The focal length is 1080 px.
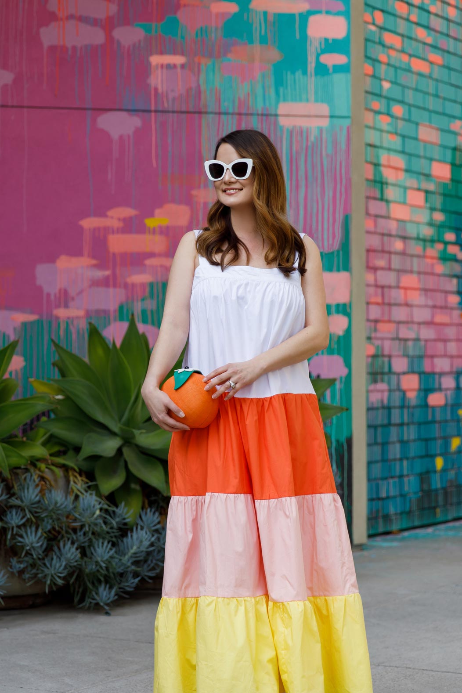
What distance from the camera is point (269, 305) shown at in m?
3.56

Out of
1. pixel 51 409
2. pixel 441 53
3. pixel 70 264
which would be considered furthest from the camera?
pixel 441 53

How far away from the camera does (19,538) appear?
18.0ft

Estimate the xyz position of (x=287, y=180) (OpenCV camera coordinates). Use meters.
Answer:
(0.40, -1.17, 7.61)

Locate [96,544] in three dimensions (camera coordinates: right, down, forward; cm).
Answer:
(-70, 103, 560)

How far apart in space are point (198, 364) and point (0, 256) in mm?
3852

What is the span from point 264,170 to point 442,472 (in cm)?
598

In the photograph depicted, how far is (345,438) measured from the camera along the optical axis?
7.78 metres

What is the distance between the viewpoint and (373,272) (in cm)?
833

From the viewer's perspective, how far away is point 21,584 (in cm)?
568

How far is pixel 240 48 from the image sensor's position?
301 inches

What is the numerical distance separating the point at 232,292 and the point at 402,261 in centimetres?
531

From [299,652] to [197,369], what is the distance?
95 cm

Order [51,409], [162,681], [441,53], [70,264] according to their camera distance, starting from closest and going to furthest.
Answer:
[162,681], [51,409], [70,264], [441,53]

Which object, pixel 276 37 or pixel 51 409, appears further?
pixel 276 37

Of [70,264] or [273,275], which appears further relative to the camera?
[70,264]

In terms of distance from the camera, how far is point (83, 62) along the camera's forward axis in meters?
7.35

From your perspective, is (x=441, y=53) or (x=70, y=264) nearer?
(x=70, y=264)

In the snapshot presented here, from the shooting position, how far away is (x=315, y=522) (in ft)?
11.6

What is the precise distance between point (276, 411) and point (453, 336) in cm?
609

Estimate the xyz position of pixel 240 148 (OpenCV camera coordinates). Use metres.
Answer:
(0.03, -0.66, 3.61)

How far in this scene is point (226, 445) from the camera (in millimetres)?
3486

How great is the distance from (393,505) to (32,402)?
3.67 meters
